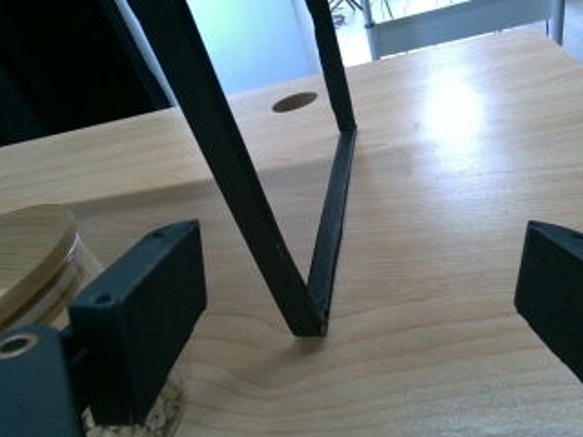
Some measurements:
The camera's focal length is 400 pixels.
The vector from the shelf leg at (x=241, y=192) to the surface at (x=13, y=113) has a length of 174.1 centimeters.
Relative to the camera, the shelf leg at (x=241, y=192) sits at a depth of 11.9 centimeters.
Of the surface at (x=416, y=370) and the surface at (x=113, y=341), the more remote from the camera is the surface at (x=416, y=370).
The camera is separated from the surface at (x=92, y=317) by 6.4 centimeters.
